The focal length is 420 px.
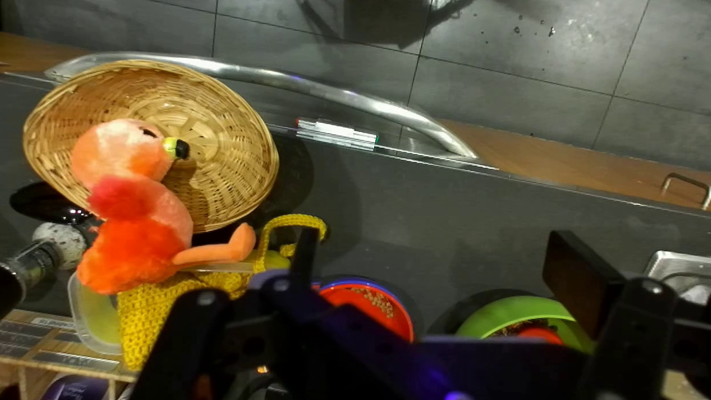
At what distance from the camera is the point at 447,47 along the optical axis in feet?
4.104

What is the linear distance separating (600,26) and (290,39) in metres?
0.904

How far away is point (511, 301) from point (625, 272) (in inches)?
6.00

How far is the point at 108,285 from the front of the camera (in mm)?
387

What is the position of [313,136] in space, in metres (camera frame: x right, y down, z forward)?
(-0.047, -0.072, 0.478)

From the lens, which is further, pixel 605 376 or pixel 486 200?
pixel 486 200

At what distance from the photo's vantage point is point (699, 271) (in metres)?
0.500

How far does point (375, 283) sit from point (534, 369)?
414 mm

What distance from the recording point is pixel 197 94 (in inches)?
17.76

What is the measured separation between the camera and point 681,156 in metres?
1.344

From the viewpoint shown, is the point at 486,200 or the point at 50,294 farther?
the point at 50,294

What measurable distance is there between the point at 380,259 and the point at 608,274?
1.274 ft

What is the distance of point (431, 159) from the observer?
484 mm

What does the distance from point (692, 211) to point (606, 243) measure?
0.344 feet

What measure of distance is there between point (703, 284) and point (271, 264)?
519 mm

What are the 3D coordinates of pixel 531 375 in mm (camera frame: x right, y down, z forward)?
(36, 36, 85)

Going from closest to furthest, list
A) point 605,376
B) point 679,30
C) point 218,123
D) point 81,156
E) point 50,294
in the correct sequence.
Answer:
point 605,376
point 81,156
point 218,123
point 50,294
point 679,30

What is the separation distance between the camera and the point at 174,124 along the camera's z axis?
46.9cm

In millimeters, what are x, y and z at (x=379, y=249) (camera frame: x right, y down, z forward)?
(29, 60, 505)

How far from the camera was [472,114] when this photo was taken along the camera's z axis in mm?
1313

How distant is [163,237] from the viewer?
405 mm

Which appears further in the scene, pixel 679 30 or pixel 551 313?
pixel 679 30

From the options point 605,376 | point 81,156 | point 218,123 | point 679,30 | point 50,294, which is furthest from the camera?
point 679,30
